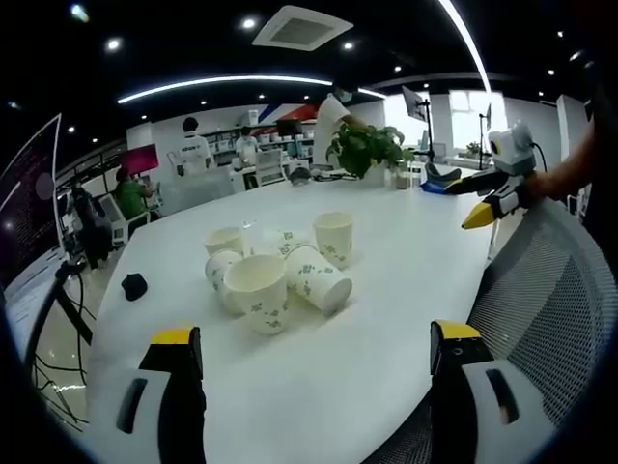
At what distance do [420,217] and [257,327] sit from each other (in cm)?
49.1

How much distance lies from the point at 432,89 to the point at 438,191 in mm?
5634

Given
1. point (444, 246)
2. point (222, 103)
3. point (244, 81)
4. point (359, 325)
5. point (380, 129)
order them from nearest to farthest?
point (359, 325) → point (444, 246) → point (380, 129) → point (244, 81) → point (222, 103)

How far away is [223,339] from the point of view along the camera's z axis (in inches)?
8.84

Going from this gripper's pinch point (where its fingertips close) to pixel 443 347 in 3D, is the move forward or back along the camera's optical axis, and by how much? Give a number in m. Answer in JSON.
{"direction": "back", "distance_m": 0.067}

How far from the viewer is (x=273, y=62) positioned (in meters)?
2.950

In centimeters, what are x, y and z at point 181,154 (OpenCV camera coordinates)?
(-149.0, -87.1, 182.8)

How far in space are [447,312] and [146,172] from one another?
3.265 meters

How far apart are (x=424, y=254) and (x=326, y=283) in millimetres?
227

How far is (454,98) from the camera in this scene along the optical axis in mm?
3542

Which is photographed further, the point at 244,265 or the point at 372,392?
the point at 244,265

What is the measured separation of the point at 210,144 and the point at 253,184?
230.1 cm

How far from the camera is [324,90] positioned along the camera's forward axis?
16.838 ft

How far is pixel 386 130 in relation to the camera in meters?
0.794

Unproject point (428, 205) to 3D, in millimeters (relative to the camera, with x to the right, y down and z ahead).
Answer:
(382, -88, 603)

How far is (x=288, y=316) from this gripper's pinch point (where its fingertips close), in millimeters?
133

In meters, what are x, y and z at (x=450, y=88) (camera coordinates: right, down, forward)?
(3.581, -3.749, 3.443)

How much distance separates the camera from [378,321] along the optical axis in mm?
232

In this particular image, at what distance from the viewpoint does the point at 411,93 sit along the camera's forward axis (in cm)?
165.4

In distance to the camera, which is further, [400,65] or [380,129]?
[400,65]

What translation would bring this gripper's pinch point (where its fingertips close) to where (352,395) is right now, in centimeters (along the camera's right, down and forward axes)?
(4.0, 10.6, 2.3)

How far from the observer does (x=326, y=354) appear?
199 mm

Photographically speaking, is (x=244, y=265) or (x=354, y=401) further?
(x=244, y=265)

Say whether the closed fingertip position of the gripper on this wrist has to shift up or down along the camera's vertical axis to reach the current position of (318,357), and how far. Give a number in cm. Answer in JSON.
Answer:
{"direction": "down", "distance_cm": 8.8}

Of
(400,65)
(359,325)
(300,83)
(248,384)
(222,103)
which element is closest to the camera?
(248,384)

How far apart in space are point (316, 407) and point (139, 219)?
6.974 feet

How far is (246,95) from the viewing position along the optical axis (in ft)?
13.788
